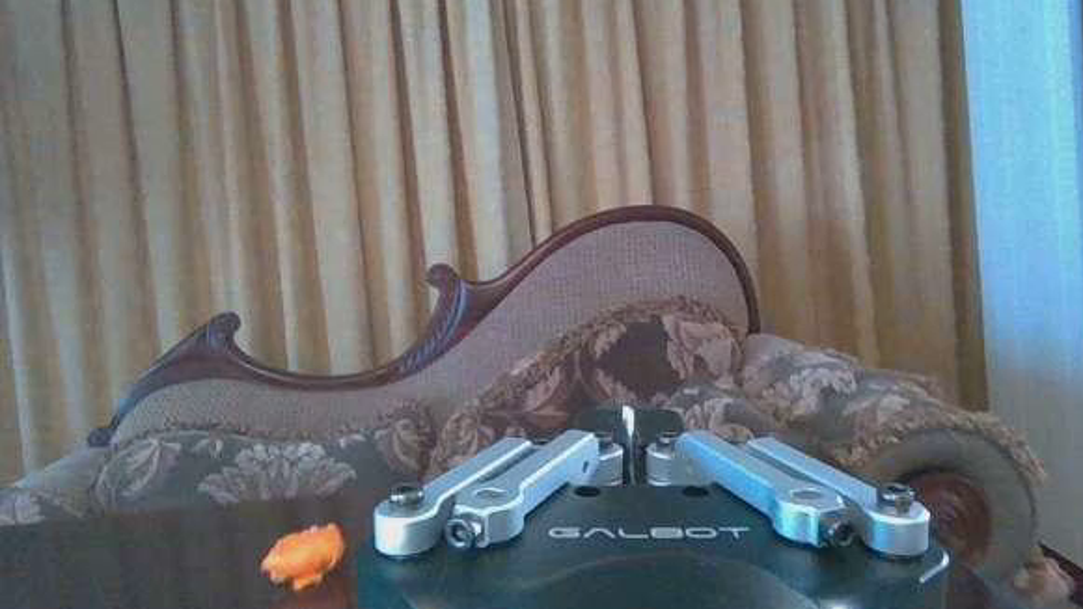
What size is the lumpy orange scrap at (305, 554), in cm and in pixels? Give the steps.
Physical size: about 4.2 cm
Edge pixels: (285, 534), (326, 575)
Size in the image = sqrt((326 - 285)^2 + (575 - 534)^2) = 58 px
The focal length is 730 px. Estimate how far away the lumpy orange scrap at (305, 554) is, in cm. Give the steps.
Depth = focal length * physical size / size in the image = 730 * 4.2 / 58 = 52.9 cm
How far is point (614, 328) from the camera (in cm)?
163.4
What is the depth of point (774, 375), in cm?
151.2
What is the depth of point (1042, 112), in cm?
178.0
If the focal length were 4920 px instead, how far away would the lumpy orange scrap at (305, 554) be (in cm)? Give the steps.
Depth = focal length * physical size / size in the image = 4920 * 4.2 / 58 = 356.3 cm
